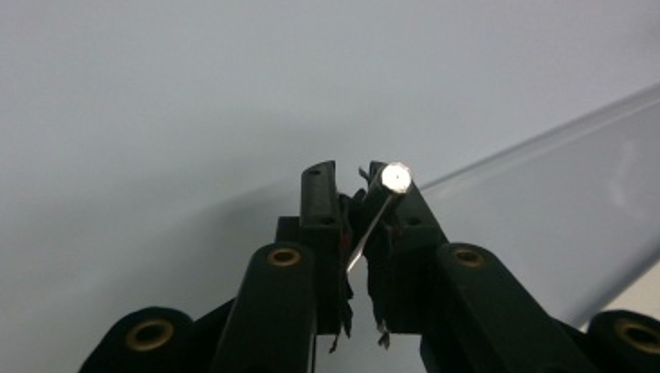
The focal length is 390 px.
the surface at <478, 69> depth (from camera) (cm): 20.0
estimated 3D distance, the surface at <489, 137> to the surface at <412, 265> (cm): 12.0
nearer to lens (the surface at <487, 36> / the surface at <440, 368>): surface at <440, 368>
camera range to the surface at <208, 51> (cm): 17.2
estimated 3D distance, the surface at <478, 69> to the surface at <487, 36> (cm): 2.8
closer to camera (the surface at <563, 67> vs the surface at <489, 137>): surface at <489, 137>
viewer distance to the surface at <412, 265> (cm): 8.0
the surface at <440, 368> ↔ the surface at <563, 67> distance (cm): 20.1
